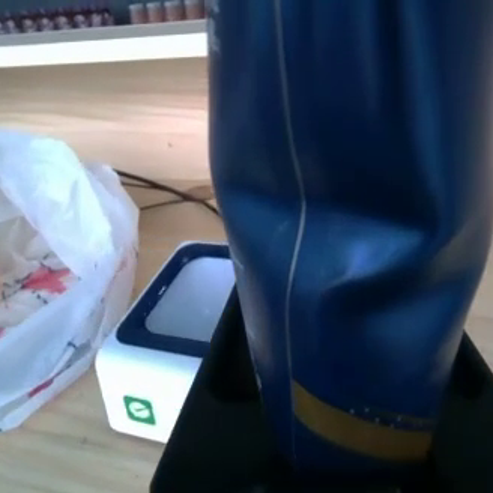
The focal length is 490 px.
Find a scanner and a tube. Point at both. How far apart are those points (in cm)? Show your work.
Scanner: pixel (175, 353), depth: about 24.4 cm
Tube: pixel (364, 227), depth: about 5.1 cm
Difference in the image plane: about 8.0 cm
Depth difference = 24.4 - 5.1 = 19.3 cm
Total distance = sqrt(difference in the image plane^2 + depth difference^2) = sqrt(8.0^2 + 19.3^2) = 20.9 cm
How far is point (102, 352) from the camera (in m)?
0.254
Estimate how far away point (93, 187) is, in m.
0.401
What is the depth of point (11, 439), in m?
0.279
